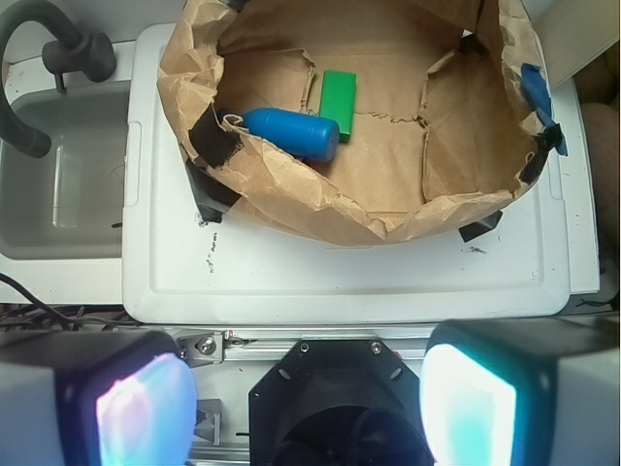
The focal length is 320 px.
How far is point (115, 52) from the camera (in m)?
0.333
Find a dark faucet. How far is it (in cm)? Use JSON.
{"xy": [95, 57], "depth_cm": 30.6}
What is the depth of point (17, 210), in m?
0.343
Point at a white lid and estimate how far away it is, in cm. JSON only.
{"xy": [340, 277], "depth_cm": 28.5}
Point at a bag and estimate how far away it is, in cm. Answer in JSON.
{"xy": [320, 199], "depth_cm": 16.8}
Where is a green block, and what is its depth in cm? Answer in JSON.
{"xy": [339, 103], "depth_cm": 28.1}
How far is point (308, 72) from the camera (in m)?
0.299
